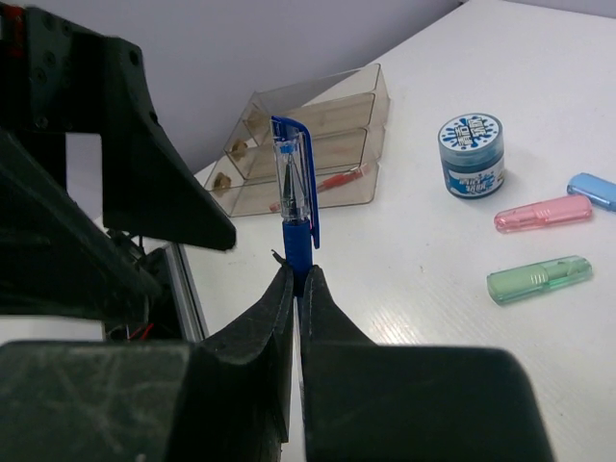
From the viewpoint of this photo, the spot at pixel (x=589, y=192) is 0.362 m away.
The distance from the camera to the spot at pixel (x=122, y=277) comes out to 0.112 m.
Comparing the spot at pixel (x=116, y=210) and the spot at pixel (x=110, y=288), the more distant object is the spot at pixel (x=116, y=210).
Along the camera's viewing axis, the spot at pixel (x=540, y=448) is 0.029 m out.
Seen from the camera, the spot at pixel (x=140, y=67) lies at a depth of 0.197 m.
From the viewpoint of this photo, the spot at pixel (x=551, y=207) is 0.366 m away.
